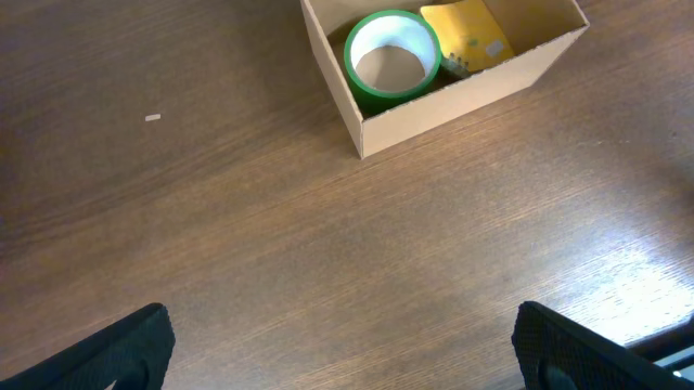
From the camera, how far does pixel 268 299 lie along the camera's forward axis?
0.34m

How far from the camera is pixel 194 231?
0.36 meters

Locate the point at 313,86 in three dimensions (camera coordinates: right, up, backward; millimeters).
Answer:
(-37, 118, -378)

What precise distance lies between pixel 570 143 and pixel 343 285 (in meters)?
0.27

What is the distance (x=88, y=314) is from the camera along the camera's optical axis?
352mm

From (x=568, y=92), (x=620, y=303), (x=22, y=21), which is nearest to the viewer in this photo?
(x=620, y=303)

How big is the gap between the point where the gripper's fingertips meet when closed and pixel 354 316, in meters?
0.26

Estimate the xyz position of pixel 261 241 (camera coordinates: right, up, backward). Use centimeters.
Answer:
(-8.7, -4.5, -35.5)

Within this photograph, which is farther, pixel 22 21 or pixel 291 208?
pixel 22 21

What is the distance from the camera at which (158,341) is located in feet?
0.29

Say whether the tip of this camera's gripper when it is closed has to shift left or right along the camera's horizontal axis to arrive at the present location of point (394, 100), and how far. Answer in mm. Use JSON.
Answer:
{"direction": "right", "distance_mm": 42}

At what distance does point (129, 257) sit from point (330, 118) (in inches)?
9.93

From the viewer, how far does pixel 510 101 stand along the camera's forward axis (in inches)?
14.32

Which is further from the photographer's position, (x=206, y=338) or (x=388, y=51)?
(x=388, y=51)

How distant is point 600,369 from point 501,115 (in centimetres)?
33.7

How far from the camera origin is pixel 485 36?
356 millimetres

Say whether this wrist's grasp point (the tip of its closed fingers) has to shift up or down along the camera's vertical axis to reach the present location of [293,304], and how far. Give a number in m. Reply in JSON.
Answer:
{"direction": "down", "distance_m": 0.073}

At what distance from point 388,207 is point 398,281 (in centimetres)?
7.3

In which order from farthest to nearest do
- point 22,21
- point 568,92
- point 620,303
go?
1. point 22,21
2. point 568,92
3. point 620,303

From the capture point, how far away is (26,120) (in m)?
0.39

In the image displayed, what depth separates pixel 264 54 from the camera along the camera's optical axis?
0.39 meters

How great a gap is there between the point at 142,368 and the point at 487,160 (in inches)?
13.42

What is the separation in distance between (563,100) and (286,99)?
289 mm

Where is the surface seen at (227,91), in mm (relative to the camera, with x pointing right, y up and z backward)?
(-133, 114, -383)

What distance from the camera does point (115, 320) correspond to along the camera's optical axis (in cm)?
35.0

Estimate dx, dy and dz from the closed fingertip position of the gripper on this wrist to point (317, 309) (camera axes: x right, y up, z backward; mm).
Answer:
(-30, -76, -246)

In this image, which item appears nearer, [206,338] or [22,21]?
[206,338]
